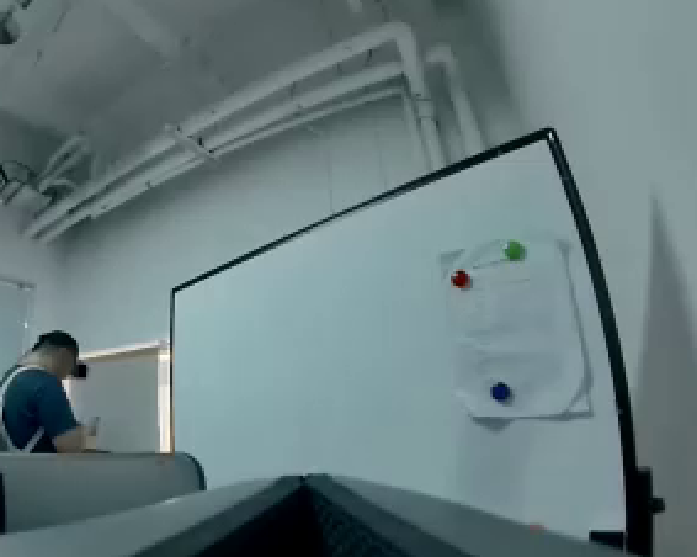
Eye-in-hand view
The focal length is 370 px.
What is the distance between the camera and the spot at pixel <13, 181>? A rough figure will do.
2.14 meters
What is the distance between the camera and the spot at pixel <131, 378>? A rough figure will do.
2.16 meters
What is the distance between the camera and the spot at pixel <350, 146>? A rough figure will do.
1.93 meters
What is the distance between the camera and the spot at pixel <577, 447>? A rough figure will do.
0.49 meters
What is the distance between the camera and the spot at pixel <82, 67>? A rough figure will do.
2.00 meters
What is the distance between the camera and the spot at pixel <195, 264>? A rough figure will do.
2.13 meters
